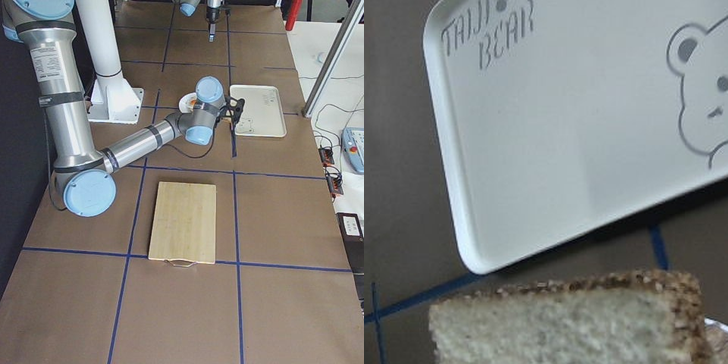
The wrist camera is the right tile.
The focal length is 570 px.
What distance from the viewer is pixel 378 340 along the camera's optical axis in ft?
2.16

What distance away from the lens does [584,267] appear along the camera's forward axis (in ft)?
1.41

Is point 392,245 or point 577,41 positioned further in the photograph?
point 392,245

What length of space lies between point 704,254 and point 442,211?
0.30m

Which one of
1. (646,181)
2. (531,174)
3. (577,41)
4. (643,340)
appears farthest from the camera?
(531,174)

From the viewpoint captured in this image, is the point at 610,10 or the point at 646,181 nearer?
the point at 646,181

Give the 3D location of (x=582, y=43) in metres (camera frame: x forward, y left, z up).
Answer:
(0.442, -0.028, 0.107)

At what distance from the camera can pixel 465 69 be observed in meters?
0.56

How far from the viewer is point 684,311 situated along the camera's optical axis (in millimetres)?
151

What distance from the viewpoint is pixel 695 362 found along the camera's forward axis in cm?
14.8

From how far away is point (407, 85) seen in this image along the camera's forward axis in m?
0.64

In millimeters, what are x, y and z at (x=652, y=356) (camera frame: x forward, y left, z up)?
(150, -28, -47)

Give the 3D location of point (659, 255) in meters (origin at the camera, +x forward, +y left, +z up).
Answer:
(0.379, -0.077, -0.050)

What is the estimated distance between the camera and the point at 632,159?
0.40 m

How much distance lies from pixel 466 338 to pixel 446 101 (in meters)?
0.41

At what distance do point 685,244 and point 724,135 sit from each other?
0.246ft

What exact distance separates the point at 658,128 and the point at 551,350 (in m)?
0.24

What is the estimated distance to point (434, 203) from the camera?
0.59 m

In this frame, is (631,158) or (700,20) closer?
(700,20)

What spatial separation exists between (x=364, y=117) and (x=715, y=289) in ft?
1.64

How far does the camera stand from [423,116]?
611mm

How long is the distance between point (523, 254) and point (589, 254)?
2.62 inches

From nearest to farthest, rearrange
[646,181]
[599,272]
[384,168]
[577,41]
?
[646,181]
[599,272]
[577,41]
[384,168]
